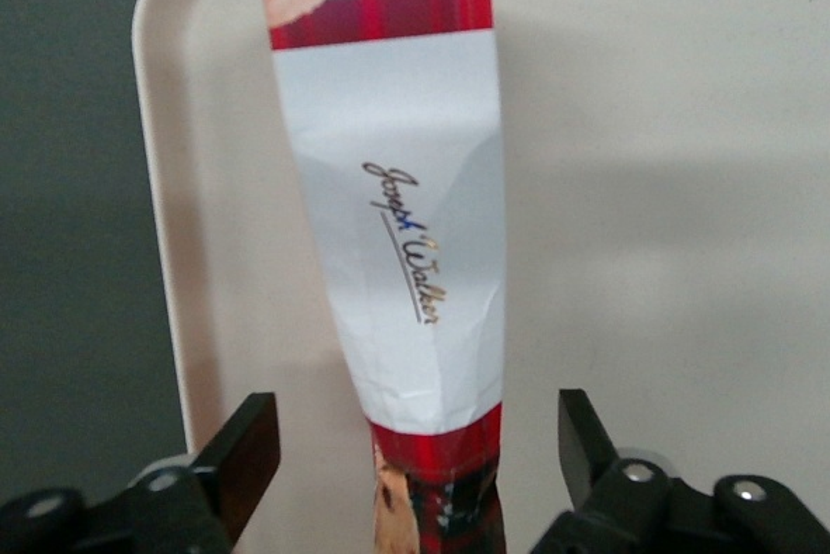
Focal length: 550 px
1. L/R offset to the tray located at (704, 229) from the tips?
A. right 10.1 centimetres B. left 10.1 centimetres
A.
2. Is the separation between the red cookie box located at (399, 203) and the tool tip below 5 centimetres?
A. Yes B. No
B.
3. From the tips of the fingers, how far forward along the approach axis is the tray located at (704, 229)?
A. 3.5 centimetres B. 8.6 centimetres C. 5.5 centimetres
A.
